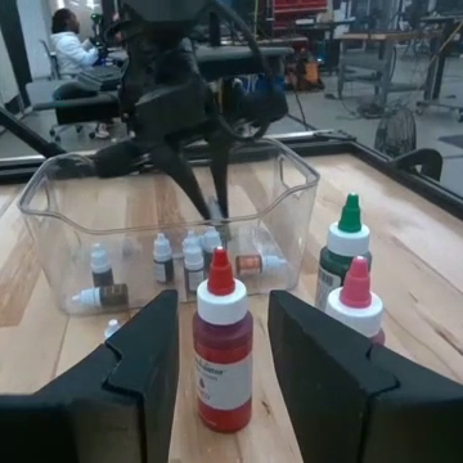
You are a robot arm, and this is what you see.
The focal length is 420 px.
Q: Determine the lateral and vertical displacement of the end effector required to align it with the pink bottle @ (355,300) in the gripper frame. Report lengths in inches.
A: right 3 in / down 2 in
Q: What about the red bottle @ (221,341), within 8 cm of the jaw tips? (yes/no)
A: no
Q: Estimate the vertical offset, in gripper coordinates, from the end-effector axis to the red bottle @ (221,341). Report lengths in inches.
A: down 3 in
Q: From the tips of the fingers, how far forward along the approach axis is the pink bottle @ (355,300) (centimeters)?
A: 9 cm
